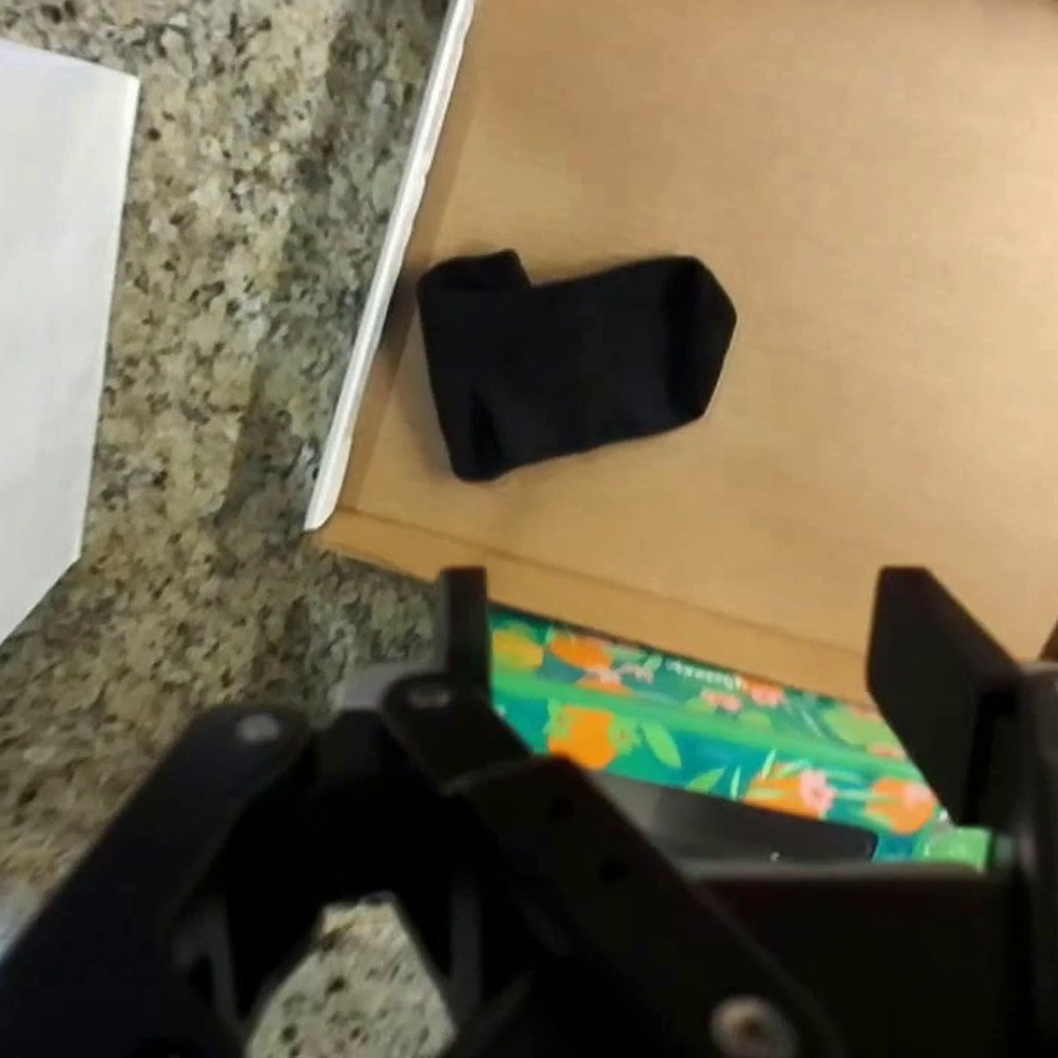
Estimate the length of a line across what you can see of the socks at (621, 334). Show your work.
Actual size: about 14.2 cm
Endpoints: (429, 379), (734, 309)
Apparent size = sqrt((734 - 429)^2 + (379 - 309)^2) = 313 px
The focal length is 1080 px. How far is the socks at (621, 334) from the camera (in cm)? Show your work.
Distance from the camera = focal length * actual size / apparent size = 1080 * 14.2 / 313 = 49.0 cm
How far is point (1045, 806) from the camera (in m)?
0.097
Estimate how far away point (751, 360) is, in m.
0.510
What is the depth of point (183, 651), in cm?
55.5
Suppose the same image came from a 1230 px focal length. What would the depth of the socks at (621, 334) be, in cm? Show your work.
Distance from the camera = focal length * actual size / apparent size = 1230 * 14.2 / 313 = 55.8 cm
